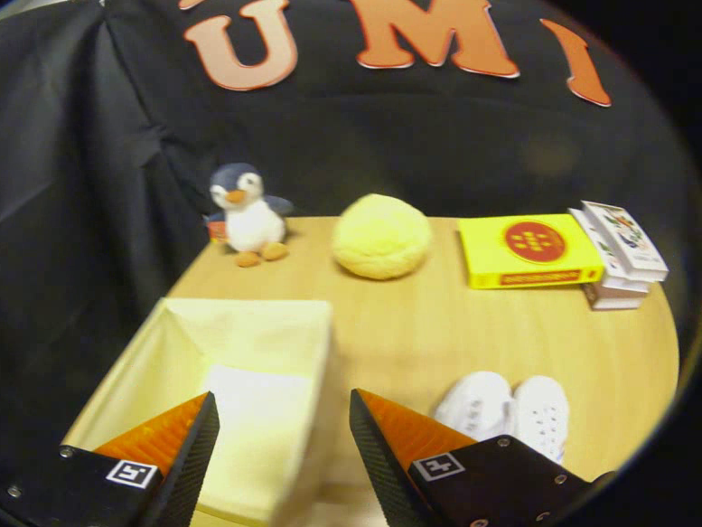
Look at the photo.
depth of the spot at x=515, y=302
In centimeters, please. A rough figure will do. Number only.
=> 44
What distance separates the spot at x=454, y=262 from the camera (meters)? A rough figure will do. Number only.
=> 0.53
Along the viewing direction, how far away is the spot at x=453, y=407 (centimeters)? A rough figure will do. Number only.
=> 29
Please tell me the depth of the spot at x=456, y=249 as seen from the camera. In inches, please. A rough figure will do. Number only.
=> 22
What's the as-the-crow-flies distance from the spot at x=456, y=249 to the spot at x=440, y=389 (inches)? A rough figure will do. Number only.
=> 13
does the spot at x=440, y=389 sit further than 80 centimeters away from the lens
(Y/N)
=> N
